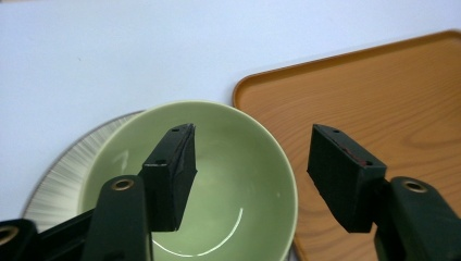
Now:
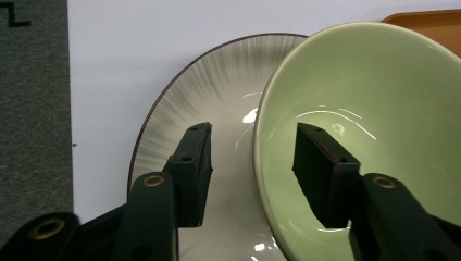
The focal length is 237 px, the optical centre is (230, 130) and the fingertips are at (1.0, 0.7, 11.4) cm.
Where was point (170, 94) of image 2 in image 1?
[53, 172]
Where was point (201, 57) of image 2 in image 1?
[81, 139]
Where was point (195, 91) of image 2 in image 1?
[80, 165]
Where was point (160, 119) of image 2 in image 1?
[46, 193]
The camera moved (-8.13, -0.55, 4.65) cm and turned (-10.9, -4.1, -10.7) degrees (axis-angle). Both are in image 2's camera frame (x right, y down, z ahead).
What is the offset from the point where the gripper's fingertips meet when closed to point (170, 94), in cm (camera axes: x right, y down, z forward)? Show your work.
Match in image 1: (53, 172)
Lens distortion: small
Without the rotation = (53, 172) rotated by (10.9, 4.1, 10.7) degrees = (78, 96)
Disparity in x = 78 - 170 = -92 px
Pixels from centre = 78 - 230 = -152 px
Depth = (focal length · move right - pixels from centre · move ahead) / disparity = (237 · (-8.13) - (-152) · 4.65) / (-92) = (-1926.81 - (-706.8)) / (-92) = -1220.01 / (-92) = 13.3 cm
Right of the camera = (x - centre x) · depth / focal length = (170 - 230) · 13.3 / 237 = -3.4 cm
Down from the camera = (y - centre y) · depth / focal length = (94 - 130) · 13.3 / 237 = -2.0 cm
From the fingertips = (right, down, depth) - fingertips = (-3.4, -2.0, 13.3) - (1.0, 0.7, 11.4) = (-4.4, -2.7, 1.9) cm
Between the fingers? no
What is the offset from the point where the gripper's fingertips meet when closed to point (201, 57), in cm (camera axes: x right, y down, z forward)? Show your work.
Match in image 1: (81, 139)
Lens distortion: small
Without the rotation = (81, 139) rotated by (10.9, 4.1, 10.7) degrees = (106, 68)
Disparity in x = 106 - 201 = -95 px
Pixels from centre = 106 - 230 = -124 px
Depth = (focal length · move right - pixels from centre · move ahead) / disparity = (237 · (-8.13) - (-124) · 4.65) / (-95) = (-1926.81 - (-576.6)) / (-95) = -1350.21 / (-95) = 14.2 cm
Right of the camera = (x - centre x) · depth / focal length = (201 - 230) · 14.2 / 237 = -1.7 cm
Down from the camera = (y - centre y) · depth / focal length = (57 - 130) · 14.2 / 237 = -4.4 cm
From the fingertips = (right, down, depth) - fingertips = (-1.7, -4.4, 14.2) - (1.0, 0.7, 11.4) = (-2.7, -5.1, 2.8) cm
Between the fingers? no
